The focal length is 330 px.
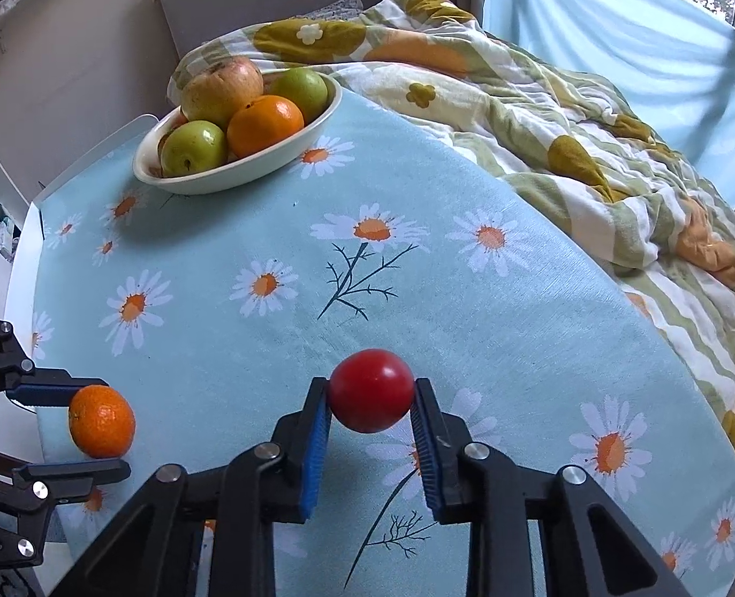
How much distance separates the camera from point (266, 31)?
0.696 metres

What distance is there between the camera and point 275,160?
8.36 inches

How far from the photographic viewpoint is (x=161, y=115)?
0.983m

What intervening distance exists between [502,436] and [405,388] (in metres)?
0.069

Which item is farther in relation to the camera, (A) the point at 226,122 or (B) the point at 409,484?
(A) the point at 226,122

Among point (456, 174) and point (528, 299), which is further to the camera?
point (456, 174)

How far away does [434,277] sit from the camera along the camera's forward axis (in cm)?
18.1

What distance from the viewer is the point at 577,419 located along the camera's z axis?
0.134 meters

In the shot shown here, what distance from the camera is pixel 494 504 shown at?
0.057m

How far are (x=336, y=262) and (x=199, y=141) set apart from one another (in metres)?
0.137

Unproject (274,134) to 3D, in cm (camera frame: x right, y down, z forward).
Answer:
(-6.4, -11.4, 20.0)

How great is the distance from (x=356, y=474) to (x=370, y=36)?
0.939 meters

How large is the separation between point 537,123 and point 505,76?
25.1cm

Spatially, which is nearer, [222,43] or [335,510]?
[335,510]

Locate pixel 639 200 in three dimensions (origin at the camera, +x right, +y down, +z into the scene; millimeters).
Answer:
(454, -168, 391)

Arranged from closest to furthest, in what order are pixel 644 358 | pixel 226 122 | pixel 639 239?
1. pixel 644 358
2. pixel 226 122
3. pixel 639 239

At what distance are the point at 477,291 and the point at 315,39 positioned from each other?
92.0 centimetres

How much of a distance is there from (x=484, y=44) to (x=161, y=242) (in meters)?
0.834

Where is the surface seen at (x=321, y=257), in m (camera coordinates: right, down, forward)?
(-0.027, -0.024, 0.193)

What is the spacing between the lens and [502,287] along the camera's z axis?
0.176 m

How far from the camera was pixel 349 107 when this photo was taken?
292mm

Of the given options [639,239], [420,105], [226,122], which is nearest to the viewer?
[226,122]

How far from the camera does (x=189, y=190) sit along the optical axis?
207mm
